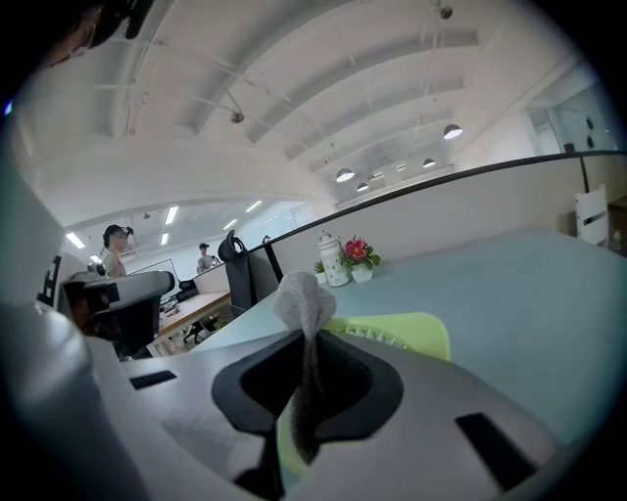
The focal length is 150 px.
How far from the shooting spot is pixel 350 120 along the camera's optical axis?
9.837ft

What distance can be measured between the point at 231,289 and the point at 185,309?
553mm

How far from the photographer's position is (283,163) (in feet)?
12.498

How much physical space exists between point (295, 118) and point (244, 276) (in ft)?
12.226

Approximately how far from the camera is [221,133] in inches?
84.55

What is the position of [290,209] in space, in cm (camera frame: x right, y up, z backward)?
(-85.1, 168.0, -526.4)

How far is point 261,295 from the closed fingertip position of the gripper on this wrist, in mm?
990

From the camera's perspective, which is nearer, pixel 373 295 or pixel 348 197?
pixel 373 295

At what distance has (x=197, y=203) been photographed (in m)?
1.986

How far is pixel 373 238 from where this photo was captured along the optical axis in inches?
22.41

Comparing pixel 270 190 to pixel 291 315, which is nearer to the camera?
pixel 291 315

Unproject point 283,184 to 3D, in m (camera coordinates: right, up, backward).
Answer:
(-0.805, 1.911, -3.695)

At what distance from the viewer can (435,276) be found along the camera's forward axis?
31.6 cm

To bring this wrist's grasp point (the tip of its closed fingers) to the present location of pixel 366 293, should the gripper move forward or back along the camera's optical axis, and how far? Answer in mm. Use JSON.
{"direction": "forward", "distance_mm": 281}

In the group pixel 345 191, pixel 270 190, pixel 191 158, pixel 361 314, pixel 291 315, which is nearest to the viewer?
pixel 291 315

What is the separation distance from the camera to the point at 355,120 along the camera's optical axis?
9.687ft

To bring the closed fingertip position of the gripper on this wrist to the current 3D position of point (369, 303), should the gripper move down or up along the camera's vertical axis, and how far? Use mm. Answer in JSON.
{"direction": "down", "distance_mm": 64}

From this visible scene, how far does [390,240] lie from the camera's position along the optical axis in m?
0.540

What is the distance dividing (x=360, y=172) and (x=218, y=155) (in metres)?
4.853

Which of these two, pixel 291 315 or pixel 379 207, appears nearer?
pixel 291 315

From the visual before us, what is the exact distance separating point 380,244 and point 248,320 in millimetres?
581

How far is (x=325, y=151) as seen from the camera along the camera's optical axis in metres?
4.146

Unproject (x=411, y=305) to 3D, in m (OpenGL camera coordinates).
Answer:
(0.202, -0.104, -0.261)

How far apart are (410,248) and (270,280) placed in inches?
30.84

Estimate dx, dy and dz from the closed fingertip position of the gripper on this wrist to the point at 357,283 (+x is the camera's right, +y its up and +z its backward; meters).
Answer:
(0.151, -0.040, -0.364)

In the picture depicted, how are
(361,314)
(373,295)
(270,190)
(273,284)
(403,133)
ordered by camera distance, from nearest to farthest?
(361,314), (373,295), (273,284), (270,190), (403,133)

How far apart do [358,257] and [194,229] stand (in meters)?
5.289
